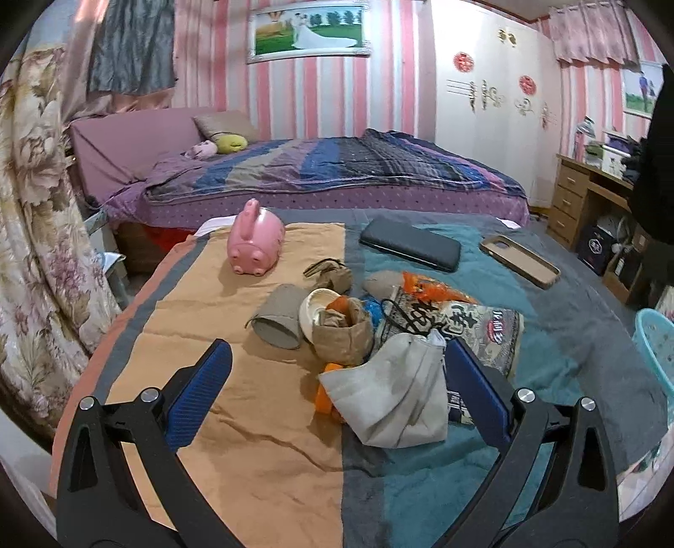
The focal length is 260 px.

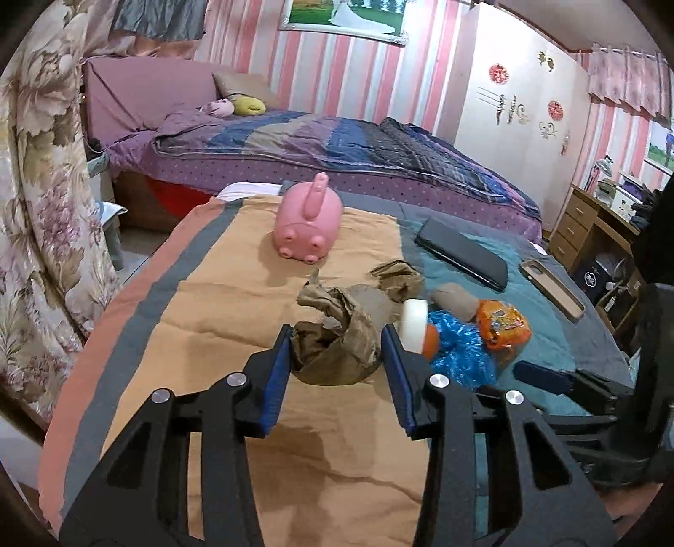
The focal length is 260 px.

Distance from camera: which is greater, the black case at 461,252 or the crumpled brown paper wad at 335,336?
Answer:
The more distant is the black case.
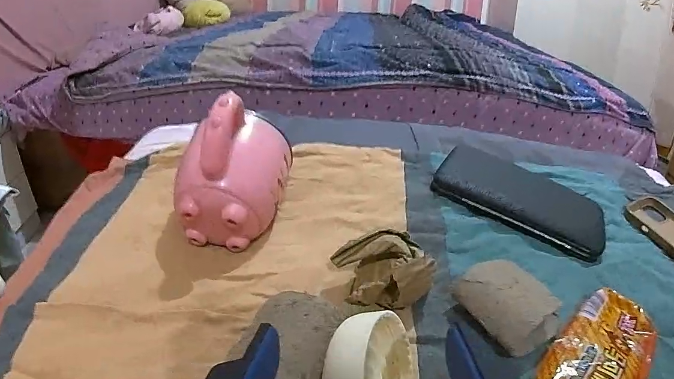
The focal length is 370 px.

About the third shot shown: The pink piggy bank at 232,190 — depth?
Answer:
Its depth is about 20.5 cm.
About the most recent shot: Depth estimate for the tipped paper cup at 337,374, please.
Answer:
12.1 cm.
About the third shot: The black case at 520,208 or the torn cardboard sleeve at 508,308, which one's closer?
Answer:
the torn cardboard sleeve
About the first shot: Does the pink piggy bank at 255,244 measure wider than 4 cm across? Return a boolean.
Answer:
True
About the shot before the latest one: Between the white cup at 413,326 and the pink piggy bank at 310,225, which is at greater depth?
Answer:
The farther one is the pink piggy bank.
